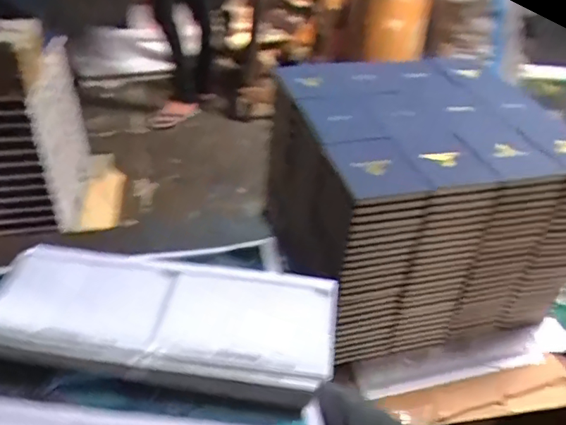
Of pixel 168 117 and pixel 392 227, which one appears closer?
pixel 392 227

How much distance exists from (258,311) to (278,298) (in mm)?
25

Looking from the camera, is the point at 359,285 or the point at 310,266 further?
the point at 310,266

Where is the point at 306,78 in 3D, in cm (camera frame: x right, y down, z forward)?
(6.0, -33.5, 133.2)

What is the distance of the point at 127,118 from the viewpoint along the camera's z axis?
8.316ft

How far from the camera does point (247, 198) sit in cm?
216.8

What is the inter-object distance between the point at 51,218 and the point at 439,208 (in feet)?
3.78

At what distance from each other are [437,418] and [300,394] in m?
0.84

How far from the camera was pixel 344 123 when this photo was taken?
1.30 metres

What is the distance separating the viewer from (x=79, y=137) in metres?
1.89

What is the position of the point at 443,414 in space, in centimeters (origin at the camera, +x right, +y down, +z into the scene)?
(34.8, 43.8, 115.2)

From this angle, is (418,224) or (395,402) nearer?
(418,224)

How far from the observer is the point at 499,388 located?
1.21 m

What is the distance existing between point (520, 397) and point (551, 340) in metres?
0.20

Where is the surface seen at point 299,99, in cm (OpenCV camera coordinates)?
(4.2, -27.8, 131.4)

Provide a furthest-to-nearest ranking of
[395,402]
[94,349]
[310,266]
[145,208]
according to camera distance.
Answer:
[145,208] → [310,266] → [395,402] → [94,349]

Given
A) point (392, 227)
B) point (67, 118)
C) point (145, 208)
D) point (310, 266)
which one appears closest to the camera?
point (392, 227)

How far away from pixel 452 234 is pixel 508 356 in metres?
0.40

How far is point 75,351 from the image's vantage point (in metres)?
0.44

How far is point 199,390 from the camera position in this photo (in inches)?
17.00

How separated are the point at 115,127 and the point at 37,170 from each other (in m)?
1.11

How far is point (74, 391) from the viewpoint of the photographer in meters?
0.44

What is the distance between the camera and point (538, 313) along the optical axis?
1337 millimetres
